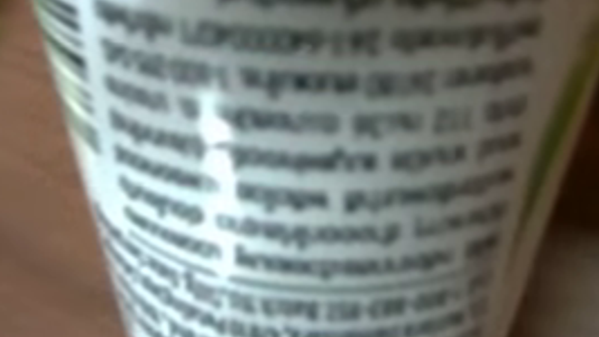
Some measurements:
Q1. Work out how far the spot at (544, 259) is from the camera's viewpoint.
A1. 11.5 cm

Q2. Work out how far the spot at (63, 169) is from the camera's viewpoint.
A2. 16.1 cm

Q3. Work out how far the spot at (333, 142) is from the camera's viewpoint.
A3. 4.4 cm

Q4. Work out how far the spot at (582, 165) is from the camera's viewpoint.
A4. 10.8 cm

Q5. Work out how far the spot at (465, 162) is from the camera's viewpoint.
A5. 4.6 cm

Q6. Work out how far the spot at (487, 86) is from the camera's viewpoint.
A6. 4.4 cm

